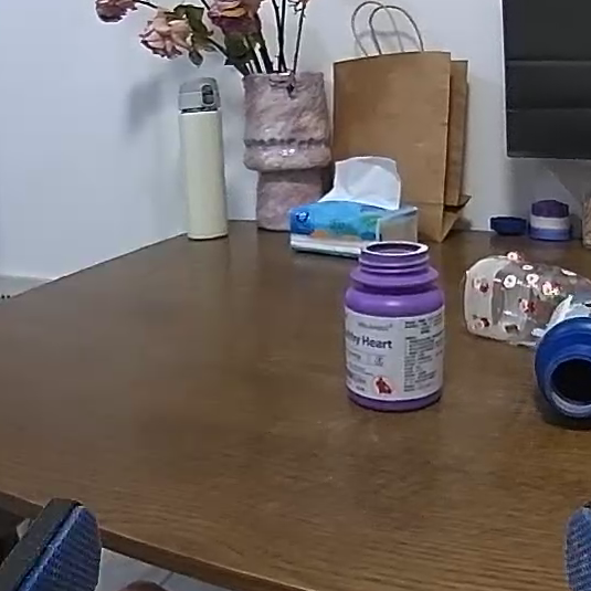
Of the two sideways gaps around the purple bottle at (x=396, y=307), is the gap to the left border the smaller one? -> No.
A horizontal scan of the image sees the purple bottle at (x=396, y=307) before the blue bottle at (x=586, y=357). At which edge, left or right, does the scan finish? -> Right.
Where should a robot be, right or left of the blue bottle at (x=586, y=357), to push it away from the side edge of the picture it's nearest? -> Right.
